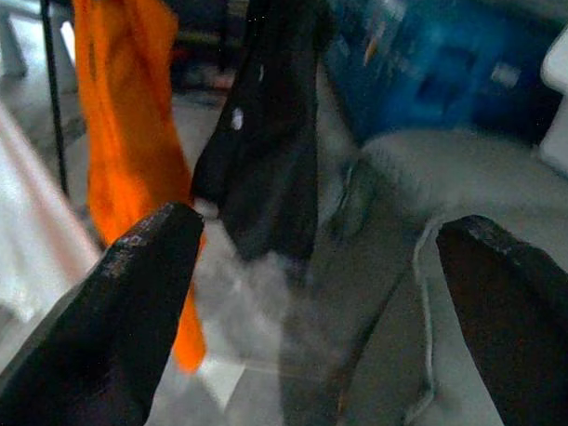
Seen from the camera, pixel (285,301) lies at a depth of 0.966 m.
Taking depth into account, pixel (285,301) and pixel (417,69) are 0.621 m apart.
Straight-line distance, pixel (402,83) to pixel (20,259): 0.618 m.
